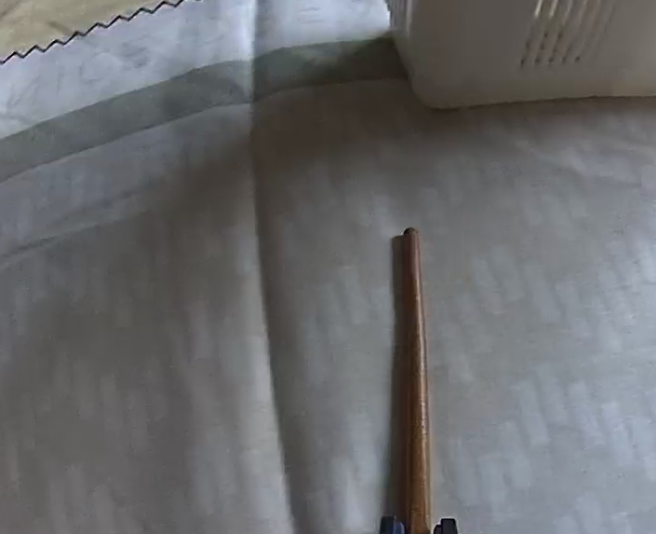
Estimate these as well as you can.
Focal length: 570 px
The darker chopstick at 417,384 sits 13.2 centimetres from the camera.
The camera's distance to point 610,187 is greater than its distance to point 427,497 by 3.8 centimetres.
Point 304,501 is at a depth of 12.3 centimetres.
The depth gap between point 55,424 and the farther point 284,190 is 2.6 centimetres.
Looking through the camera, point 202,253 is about 15.6 centimetres away.
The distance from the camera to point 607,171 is 16.0 centimetres.
